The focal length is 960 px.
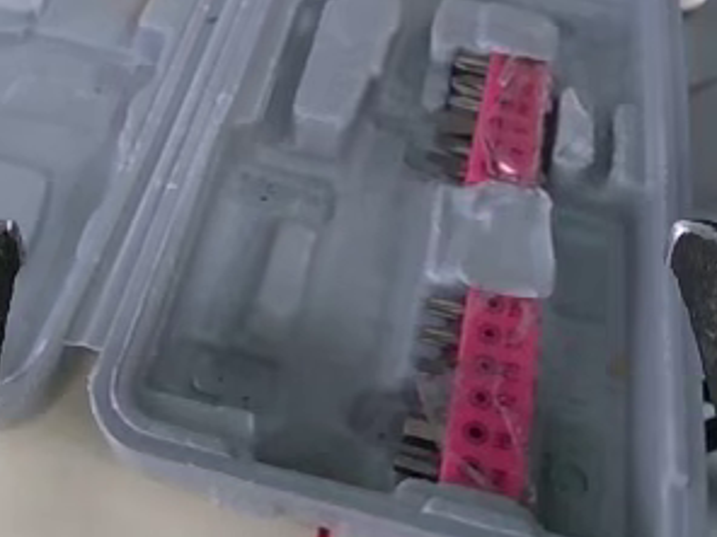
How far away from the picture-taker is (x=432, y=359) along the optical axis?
0.693 ft

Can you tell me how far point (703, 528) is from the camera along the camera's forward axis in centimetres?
19.4

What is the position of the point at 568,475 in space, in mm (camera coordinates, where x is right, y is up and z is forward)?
(43, -43, 209)

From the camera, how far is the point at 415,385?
0.690 ft

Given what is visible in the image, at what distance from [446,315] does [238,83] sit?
0.257ft

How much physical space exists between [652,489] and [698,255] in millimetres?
113

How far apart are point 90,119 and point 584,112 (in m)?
0.130

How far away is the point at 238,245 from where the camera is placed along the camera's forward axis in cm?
21.9

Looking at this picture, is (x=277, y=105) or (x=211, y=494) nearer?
(x=211, y=494)

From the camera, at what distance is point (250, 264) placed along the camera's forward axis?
0.714 feet

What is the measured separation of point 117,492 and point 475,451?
0.236ft

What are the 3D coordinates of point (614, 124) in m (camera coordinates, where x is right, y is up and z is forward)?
(0.068, 0.039, 0.260)

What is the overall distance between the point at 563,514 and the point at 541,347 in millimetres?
38

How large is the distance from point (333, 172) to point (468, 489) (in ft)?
0.290

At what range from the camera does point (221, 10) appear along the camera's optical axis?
0.829 feet

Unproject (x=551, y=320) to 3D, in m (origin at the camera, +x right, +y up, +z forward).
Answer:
(0.044, -0.011, 0.229)

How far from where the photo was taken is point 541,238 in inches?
8.88

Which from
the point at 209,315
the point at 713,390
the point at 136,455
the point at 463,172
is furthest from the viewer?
the point at 463,172

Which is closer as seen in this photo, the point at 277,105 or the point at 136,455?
the point at 136,455

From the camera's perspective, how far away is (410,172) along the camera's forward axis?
0.244 metres

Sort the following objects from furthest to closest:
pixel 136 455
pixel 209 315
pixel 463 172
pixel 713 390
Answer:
pixel 463 172 > pixel 209 315 > pixel 136 455 > pixel 713 390

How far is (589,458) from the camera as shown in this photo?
8.39 inches
